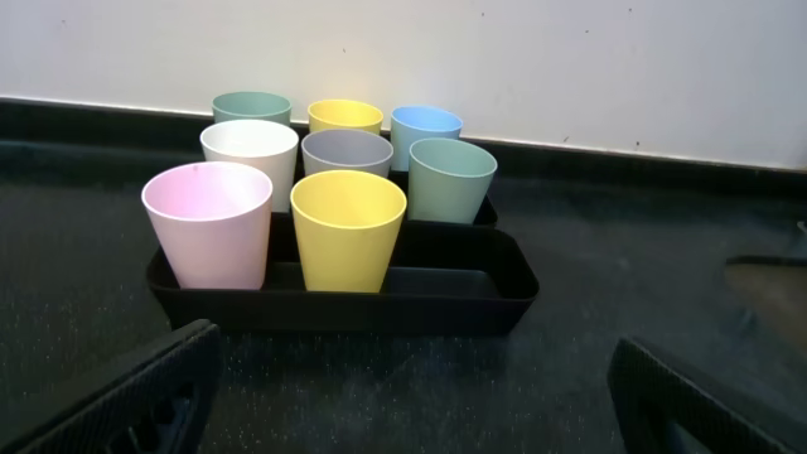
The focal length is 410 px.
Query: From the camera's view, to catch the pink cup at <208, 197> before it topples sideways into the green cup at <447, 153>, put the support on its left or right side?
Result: Right
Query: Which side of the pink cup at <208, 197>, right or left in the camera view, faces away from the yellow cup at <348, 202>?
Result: Left
